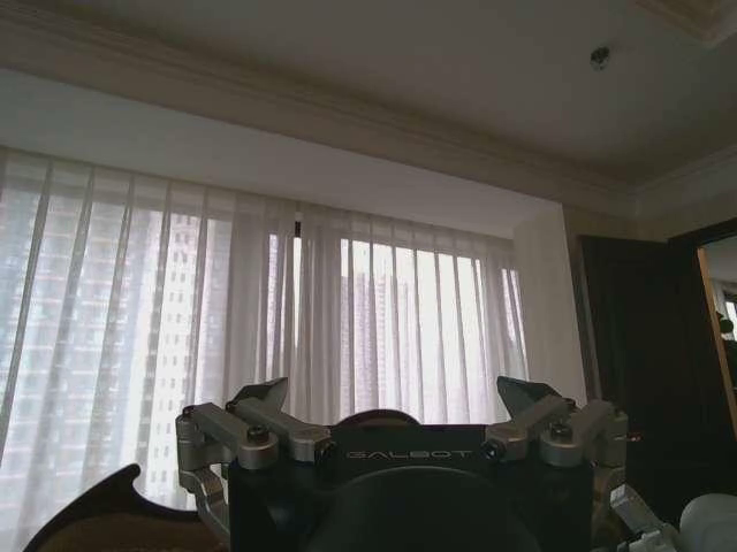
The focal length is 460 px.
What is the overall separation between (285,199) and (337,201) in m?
0.37

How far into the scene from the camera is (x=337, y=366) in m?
2.77

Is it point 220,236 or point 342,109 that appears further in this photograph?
point 220,236

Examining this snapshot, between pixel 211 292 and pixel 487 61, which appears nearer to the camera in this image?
pixel 487 61

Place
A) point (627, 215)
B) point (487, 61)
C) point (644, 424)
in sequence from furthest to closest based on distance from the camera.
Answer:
point (627, 215)
point (644, 424)
point (487, 61)

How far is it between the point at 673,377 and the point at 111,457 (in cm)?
288.1

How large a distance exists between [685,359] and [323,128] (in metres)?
2.28

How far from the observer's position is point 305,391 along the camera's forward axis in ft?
8.62

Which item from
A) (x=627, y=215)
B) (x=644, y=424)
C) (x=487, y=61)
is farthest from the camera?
(x=627, y=215)

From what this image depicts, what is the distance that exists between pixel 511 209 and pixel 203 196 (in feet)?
5.96

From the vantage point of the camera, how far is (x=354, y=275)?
2965 millimetres

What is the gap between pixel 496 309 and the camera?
11.273ft

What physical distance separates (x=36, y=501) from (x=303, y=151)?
194.5 cm

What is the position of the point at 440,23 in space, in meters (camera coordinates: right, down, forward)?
(0.244, -0.947, 1.654)

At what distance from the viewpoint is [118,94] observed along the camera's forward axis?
1.68m

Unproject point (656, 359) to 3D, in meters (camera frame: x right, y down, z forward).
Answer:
(1.522, 0.417, 2.431)

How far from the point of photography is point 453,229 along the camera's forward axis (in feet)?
11.23

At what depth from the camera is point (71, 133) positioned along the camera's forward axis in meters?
1.97

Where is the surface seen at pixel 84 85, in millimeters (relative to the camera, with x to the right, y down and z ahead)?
(-1049, -713, 1630)

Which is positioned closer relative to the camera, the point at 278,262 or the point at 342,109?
the point at 342,109

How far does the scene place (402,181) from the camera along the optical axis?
93.95 inches

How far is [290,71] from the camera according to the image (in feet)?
6.27

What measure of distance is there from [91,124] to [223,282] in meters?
1.00
